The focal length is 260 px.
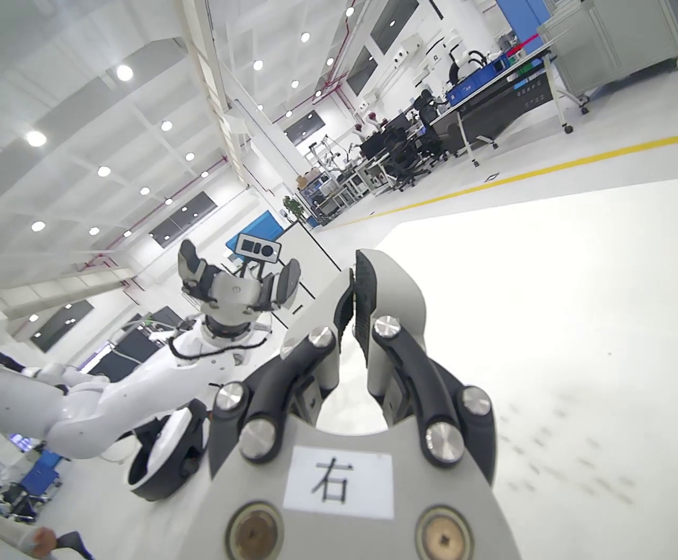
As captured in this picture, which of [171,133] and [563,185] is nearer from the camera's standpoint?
[563,185]

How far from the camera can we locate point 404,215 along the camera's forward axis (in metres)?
3.529

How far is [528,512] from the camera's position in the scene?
146 mm

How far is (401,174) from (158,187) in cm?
551.7

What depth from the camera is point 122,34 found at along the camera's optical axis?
8.797 feet

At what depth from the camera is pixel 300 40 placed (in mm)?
5111

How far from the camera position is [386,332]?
82 millimetres

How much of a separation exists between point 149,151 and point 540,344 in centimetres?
634.2

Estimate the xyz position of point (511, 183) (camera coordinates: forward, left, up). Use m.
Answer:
(2.112, -1.441, 0.689)

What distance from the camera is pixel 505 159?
2626 mm

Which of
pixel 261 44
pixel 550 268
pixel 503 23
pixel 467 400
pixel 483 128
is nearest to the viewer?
pixel 467 400

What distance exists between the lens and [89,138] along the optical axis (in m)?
3.446

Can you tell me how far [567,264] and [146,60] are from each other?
5.101 metres

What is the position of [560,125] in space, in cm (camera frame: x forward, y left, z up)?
(233.0, -211.2, 133.9)

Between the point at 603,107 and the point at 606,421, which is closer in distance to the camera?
the point at 606,421

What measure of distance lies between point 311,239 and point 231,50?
4.029m

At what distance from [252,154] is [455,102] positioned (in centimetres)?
536.0

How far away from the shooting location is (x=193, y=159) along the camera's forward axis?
5.942 m

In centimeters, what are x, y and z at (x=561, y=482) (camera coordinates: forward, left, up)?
(14.6, -14.1, -14.1)

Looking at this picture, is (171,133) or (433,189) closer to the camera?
(433,189)

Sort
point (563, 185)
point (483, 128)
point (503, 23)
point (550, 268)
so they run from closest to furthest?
point (550, 268) → point (563, 185) → point (483, 128) → point (503, 23)

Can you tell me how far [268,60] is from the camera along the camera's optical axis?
4944mm

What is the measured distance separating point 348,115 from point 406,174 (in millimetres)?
3282
